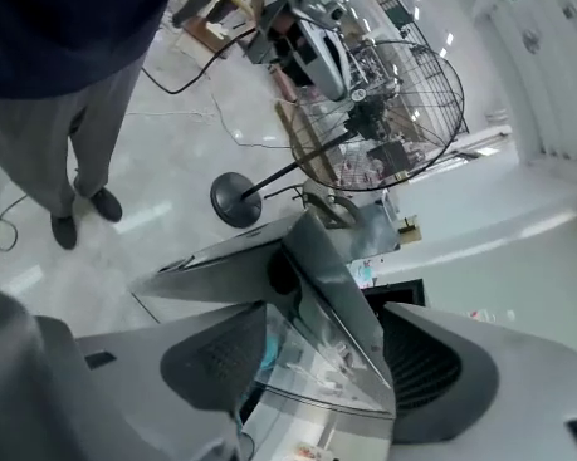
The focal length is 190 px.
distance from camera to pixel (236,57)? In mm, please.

1743

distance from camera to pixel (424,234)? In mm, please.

1543

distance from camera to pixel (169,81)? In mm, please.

1082

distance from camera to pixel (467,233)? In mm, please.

1163

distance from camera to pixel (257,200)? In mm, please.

1479

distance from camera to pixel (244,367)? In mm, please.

78

